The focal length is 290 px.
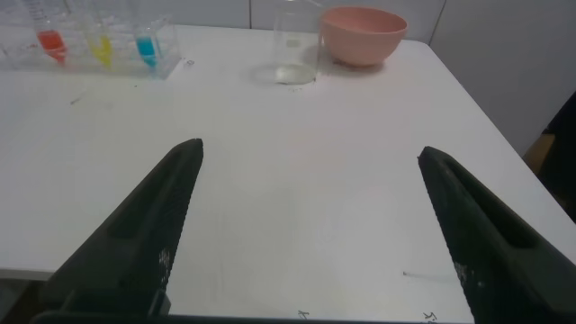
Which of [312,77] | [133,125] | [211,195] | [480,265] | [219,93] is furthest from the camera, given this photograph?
[312,77]

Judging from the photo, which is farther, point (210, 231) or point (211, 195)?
point (211, 195)

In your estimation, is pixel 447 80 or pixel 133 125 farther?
pixel 447 80

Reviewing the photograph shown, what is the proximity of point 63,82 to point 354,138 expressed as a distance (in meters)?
0.432

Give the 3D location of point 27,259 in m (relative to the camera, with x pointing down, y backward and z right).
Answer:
(0.076, -0.232, -0.207)

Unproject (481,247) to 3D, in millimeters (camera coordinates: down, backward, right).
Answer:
(23, -81, 55)

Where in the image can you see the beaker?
[295, 49]

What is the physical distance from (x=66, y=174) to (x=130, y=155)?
0.064 metres

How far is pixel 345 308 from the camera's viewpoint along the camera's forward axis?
0.218 metres

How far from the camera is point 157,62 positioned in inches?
17.83

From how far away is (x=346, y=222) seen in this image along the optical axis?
27.5 cm

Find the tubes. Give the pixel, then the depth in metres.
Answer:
(99,45), 0.452 metres

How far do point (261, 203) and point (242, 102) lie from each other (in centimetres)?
18.7

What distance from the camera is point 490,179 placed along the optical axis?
0.327m

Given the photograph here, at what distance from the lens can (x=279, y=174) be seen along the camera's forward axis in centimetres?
31.6

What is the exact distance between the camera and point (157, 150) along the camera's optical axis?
33.3 centimetres

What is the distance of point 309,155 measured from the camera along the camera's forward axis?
0.342m

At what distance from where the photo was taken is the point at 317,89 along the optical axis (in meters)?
0.452

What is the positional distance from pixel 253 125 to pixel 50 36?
339 mm
